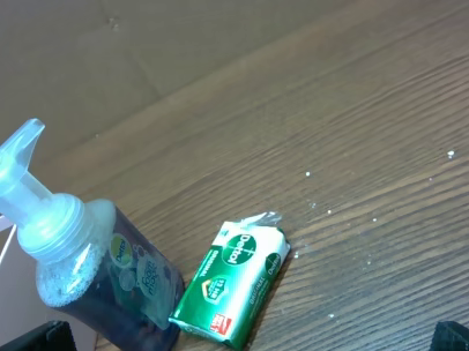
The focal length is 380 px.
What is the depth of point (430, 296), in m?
0.222
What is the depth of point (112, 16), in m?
0.506
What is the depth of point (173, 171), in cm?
43.6
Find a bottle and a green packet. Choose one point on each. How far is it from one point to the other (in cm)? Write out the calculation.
Bottle: pixel (109, 281), depth ≈ 22.4 cm
Green packet: pixel (222, 300), depth ≈ 24.9 cm
Gap in the image plane ≈ 6.9 cm
Depth gap = 24.9 - 22.4 = 2.5 cm
Distance = sqrt(gap in the image plane^2 + depth gap^2) = sqrt(6.9^2 + 2.5^2) = 7.3 cm
